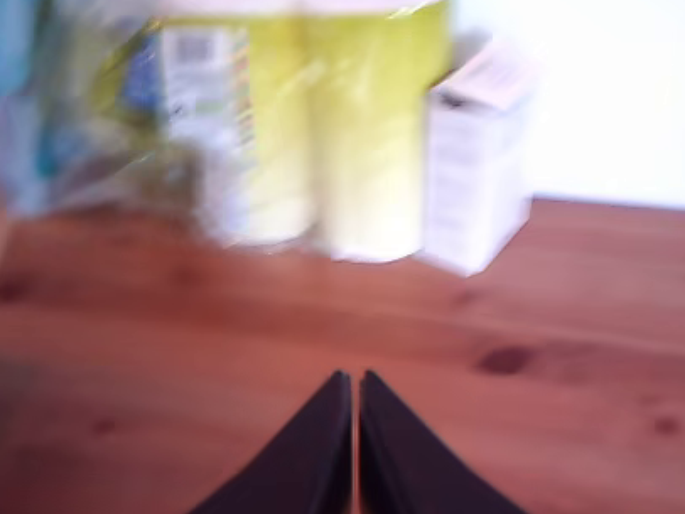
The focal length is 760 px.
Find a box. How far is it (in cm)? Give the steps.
Position in the image: (478, 196)
Edges: (474, 274), (483, 48)
Size in pixels = √((483 − 474)² + (274 − 48)²) = 226 px
Physical size ≈ 18.4 cm
Depth = focal length × physical size / size in pixels = 760 × 18.4 / 226 = 61.9 cm
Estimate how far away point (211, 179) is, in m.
0.648
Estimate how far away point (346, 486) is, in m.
0.115
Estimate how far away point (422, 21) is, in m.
0.549
